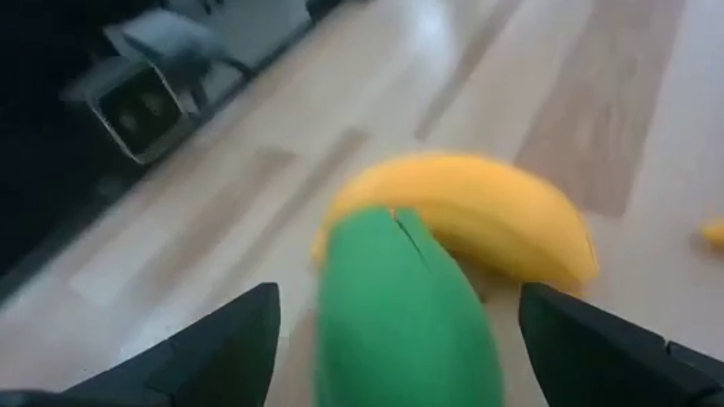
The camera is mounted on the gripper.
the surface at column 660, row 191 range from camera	17 cm.
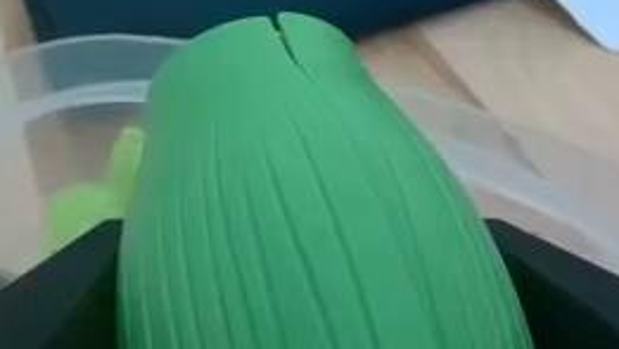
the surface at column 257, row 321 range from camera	7 cm.
